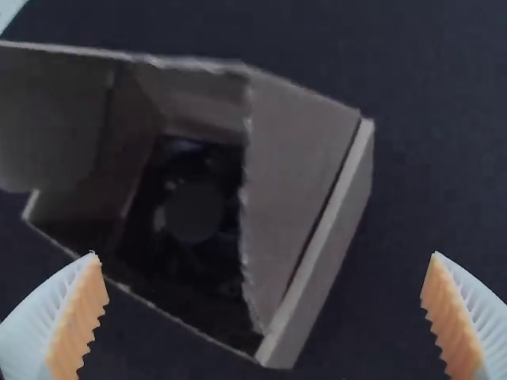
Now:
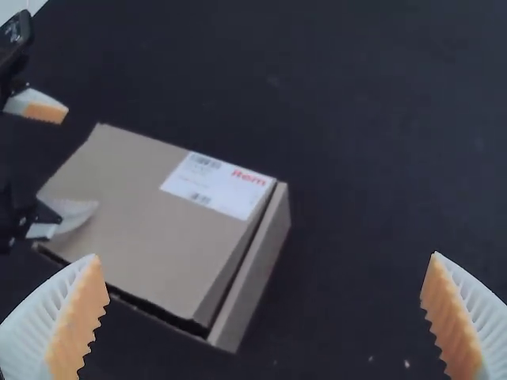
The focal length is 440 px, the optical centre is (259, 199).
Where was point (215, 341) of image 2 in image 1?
[267, 355]
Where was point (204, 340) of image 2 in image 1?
[251, 356]
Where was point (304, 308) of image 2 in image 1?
[387, 304]
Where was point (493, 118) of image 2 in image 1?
out of view
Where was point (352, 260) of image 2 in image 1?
[449, 240]
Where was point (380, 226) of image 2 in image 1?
[481, 197]
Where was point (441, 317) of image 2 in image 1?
on the gripper
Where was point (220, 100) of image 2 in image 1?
[277, 41]
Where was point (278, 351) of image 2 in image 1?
[350, 363]
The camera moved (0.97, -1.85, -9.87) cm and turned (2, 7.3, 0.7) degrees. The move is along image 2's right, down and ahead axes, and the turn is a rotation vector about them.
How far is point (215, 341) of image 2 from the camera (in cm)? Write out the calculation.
In image 1: (267, 355)
Lens distortion: too large to triangulate
Estimated depth ≈ 27.4 cm
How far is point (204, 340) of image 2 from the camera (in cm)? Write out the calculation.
In image 1: (251, 356)
Lens distortion: too large to triangulate
Estimated depth ≈ 27.7 cm
